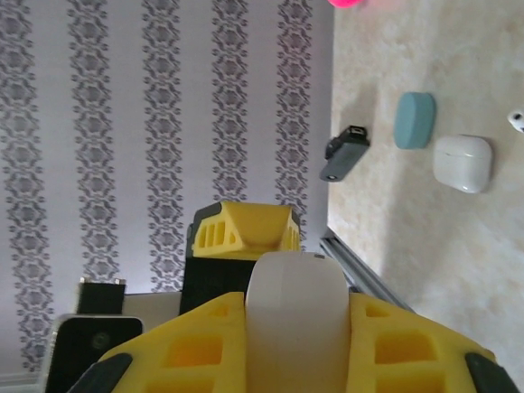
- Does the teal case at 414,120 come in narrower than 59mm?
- Yep.
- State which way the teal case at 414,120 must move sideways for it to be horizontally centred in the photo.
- Left.
